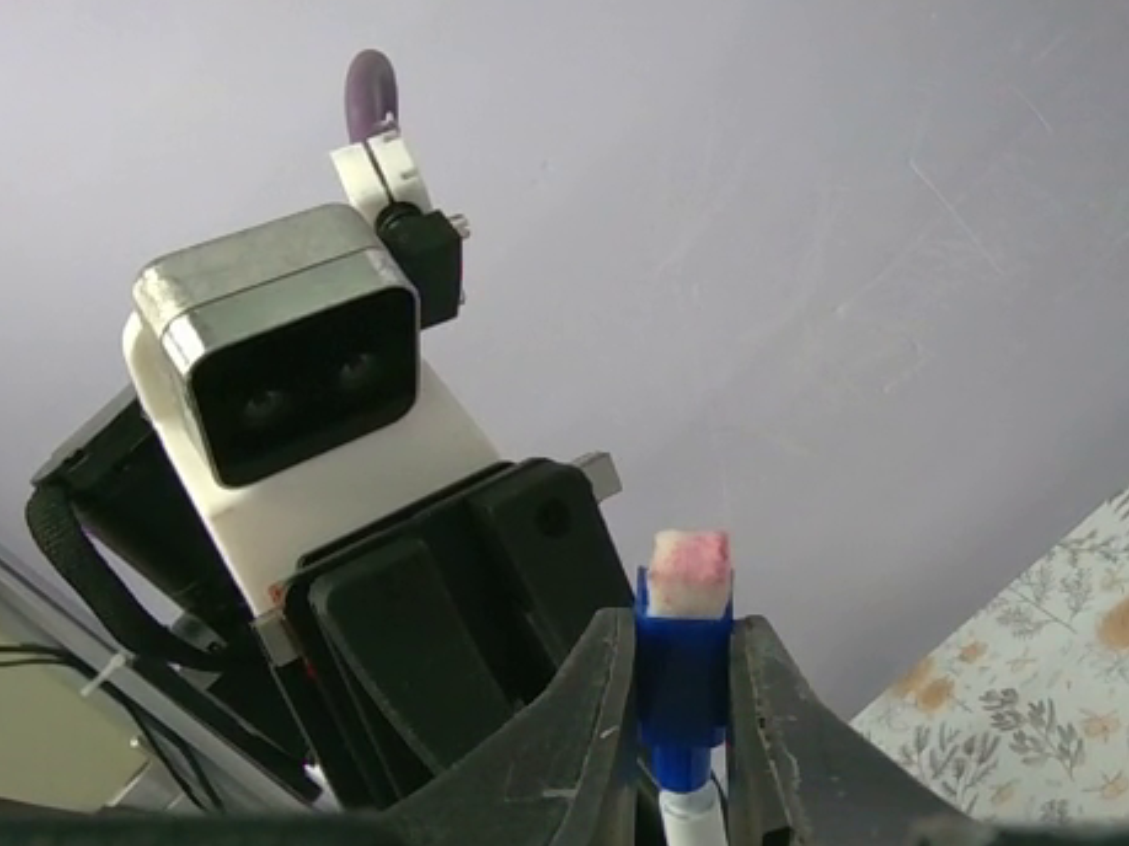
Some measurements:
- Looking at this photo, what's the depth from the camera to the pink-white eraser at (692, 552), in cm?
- approximately 13.5 centimetres
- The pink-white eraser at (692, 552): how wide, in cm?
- approximately 1.0 centimetres
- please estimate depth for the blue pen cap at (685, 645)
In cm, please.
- approximately 13.3 centimetres
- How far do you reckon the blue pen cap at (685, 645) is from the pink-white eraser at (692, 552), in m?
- approximately 0.012 metres
